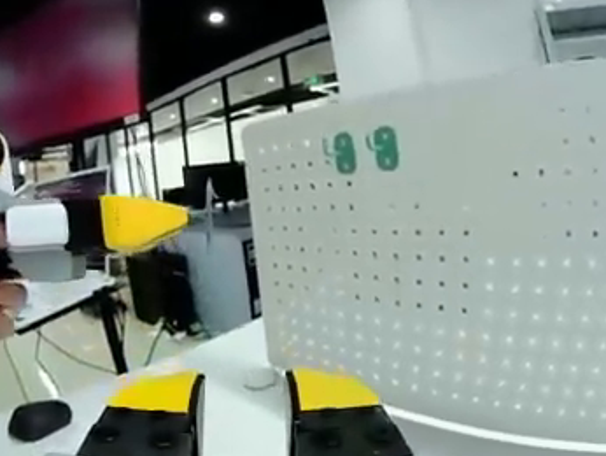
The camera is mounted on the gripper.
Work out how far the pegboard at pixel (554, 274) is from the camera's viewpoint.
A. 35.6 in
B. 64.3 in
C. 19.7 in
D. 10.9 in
D
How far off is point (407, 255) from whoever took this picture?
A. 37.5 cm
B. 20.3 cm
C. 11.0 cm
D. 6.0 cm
A
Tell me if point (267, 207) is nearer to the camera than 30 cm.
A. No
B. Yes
A
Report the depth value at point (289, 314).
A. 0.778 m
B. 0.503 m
B
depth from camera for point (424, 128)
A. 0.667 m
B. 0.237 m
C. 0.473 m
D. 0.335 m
D
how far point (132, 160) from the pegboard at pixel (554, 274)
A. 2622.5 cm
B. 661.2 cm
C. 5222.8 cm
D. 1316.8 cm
B
